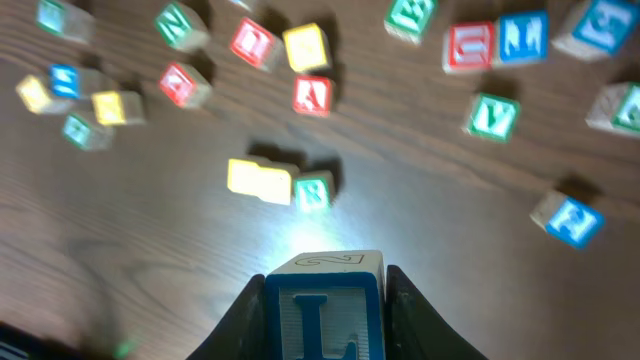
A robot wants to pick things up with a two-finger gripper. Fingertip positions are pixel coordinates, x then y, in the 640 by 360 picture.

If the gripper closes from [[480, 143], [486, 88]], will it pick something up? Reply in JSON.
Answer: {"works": true}

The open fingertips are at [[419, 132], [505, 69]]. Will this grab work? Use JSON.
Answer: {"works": false, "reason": "slips"}

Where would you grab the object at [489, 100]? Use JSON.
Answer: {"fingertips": [[451, 109], [518, 124]]}

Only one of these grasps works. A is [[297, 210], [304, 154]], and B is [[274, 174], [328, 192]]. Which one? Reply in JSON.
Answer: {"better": "A", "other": "too_narrow"}

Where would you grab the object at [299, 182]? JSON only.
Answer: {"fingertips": [[282, 205], [290, 153]]}

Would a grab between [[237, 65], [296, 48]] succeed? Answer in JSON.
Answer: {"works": false, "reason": "blocked"}

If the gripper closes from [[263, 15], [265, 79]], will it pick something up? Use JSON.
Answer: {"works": true}

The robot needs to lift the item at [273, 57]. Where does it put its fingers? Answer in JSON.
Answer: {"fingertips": [[240, 70], [286, 21]]}

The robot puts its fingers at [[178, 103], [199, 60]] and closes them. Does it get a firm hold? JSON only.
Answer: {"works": true}

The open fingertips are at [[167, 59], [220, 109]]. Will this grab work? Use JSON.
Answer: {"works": true}

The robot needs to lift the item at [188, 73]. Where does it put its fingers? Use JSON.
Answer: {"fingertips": [[180, 109], [208, 62]]}

